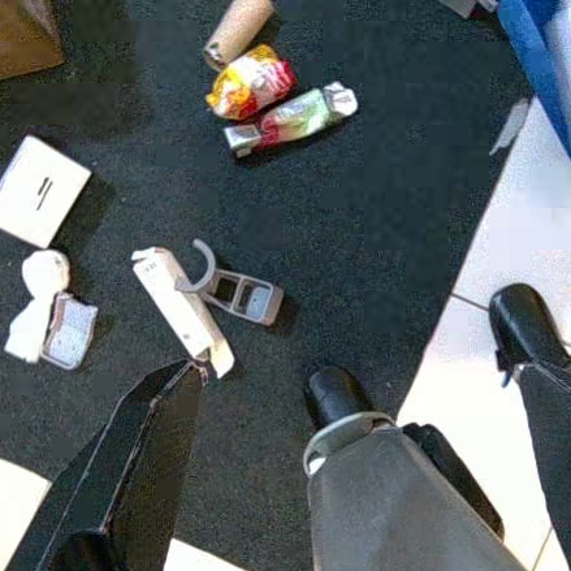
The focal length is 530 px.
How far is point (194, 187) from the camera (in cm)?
62.8
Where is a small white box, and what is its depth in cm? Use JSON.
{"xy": [40, 185], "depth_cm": 57.7}
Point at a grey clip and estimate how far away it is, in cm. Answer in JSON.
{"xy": [242, 295], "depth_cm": 61.3}
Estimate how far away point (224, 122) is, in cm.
62.5
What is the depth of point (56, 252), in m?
0.602
